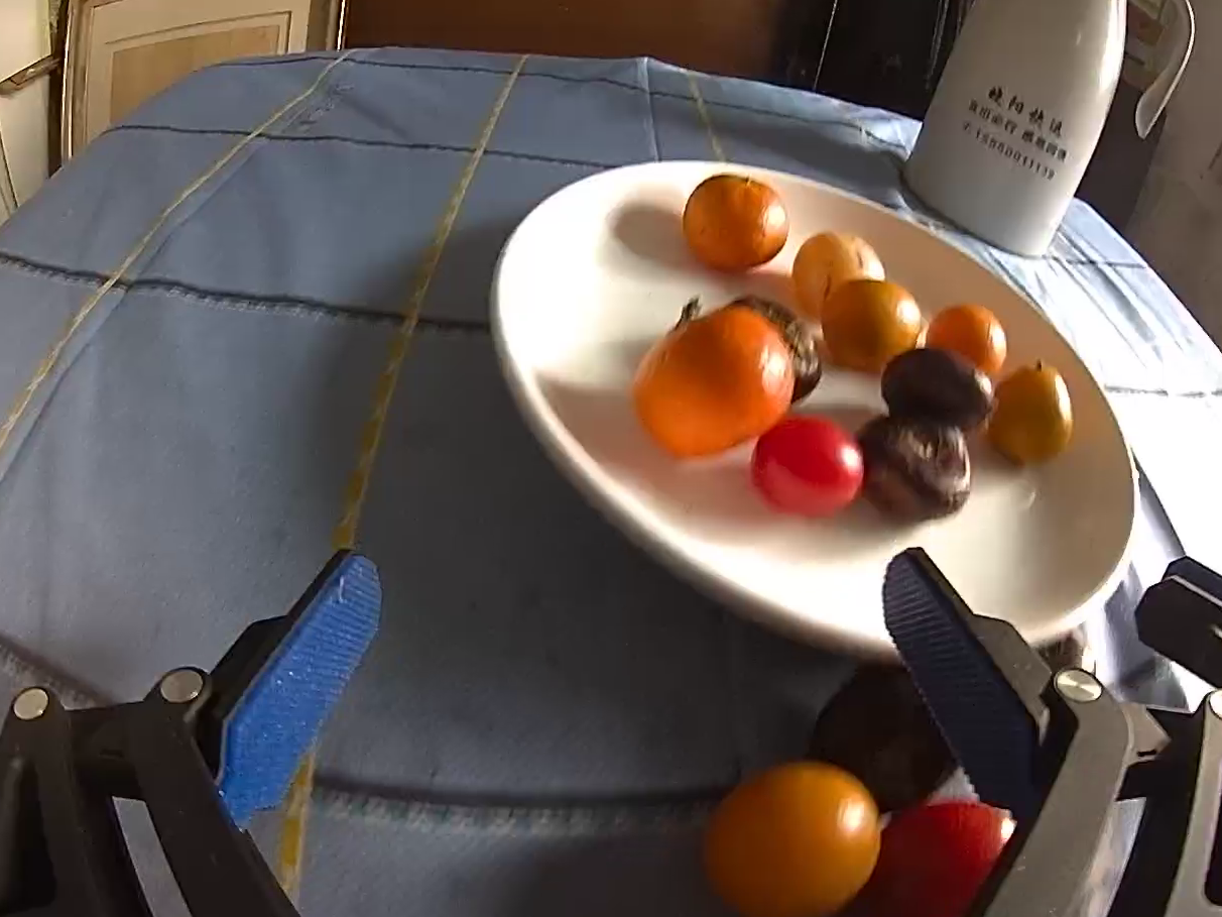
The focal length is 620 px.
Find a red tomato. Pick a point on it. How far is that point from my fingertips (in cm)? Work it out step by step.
Where the fingertips would meet: at (627, 546), depth ≈ 13.1 cm
Red tomato: at (803, 464), depth ≈ 16.4 cm
Ahead = object depth − fingertip depth = 16.4 − 13.1 = 3.3 cm
Right of the fingertips ≈ 4.8 cm
Down from the fingertips ≈ -1.3 cm
Distance = √(ahead² + right² + down²) = √(3.3² + 4.8² + (-1.3)²) = 6.0 cm
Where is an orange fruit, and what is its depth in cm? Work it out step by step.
Location: (714, 386)
Opposite edges: (638, 412), (789, 352)
Size in the image = √((789 − 638)² + (412 − 352)²) = 162 px
Real size ≈ 4.5 cm
Distance from the camera = focal length × real size ÷ size in the image = 620 × 4.5 ÷ 162 = 17.2 cm
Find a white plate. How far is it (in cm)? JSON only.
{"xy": [596, 276], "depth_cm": 24.4}
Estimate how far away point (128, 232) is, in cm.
23.4
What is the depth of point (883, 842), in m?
0.10
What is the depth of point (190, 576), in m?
0.14
